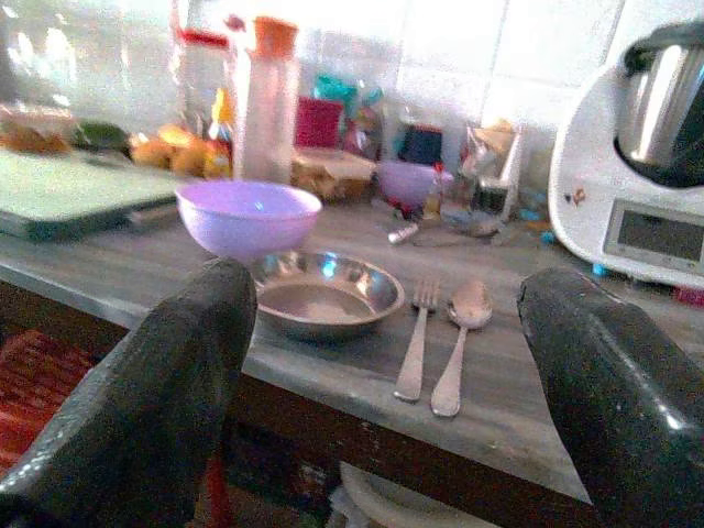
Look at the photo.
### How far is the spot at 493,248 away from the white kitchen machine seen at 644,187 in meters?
Roughly 0.229 m

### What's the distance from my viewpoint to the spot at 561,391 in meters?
Roughly 0.081 m

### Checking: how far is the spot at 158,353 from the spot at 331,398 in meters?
Roughly 0.260 m

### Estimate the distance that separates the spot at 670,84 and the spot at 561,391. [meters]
Roughly 0.667 m

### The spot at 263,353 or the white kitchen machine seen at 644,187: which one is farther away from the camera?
The white kitchen machine seen at 644,187

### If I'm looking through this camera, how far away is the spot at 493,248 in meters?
Roughly 0.642 m

